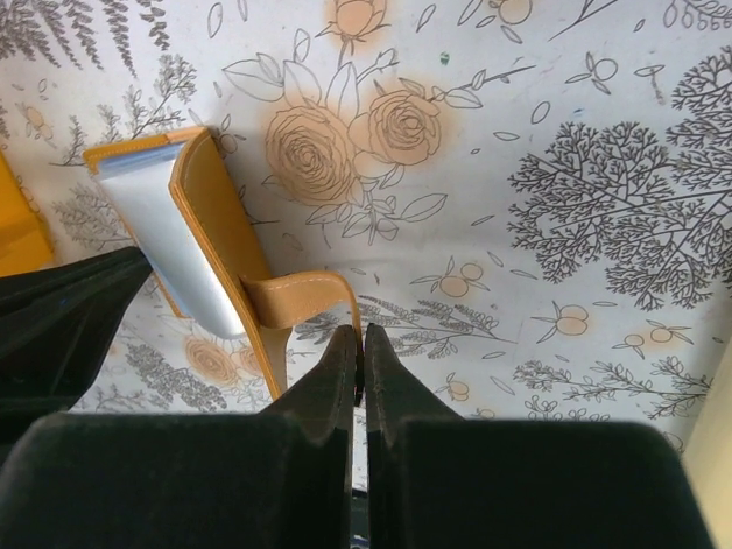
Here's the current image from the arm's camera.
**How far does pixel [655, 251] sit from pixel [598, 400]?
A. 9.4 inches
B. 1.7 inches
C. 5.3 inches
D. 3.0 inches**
D.

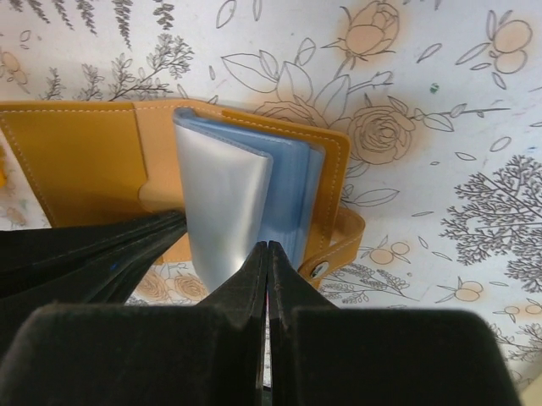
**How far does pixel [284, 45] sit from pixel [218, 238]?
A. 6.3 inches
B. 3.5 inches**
B.

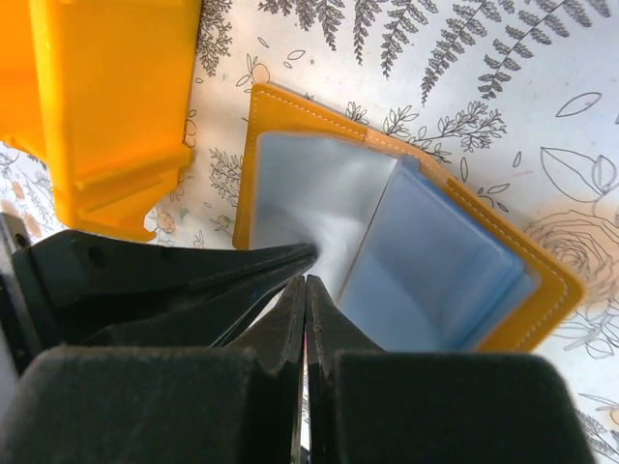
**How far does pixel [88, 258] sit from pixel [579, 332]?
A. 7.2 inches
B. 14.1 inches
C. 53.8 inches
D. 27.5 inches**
A.

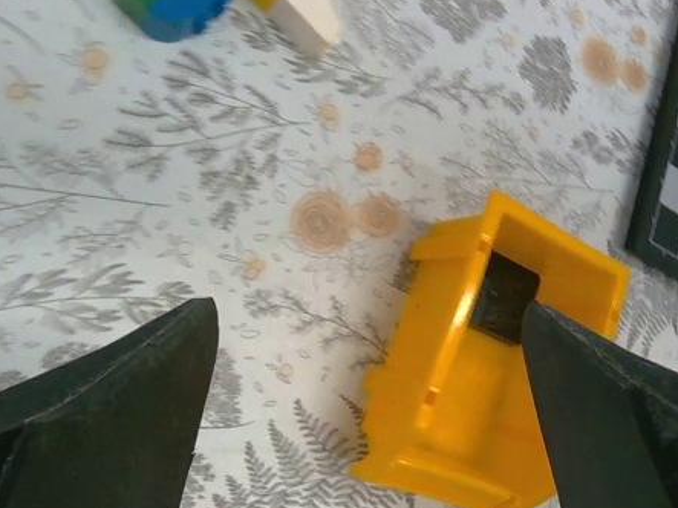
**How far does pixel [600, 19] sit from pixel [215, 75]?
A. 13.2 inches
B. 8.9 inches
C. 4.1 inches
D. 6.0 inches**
A.

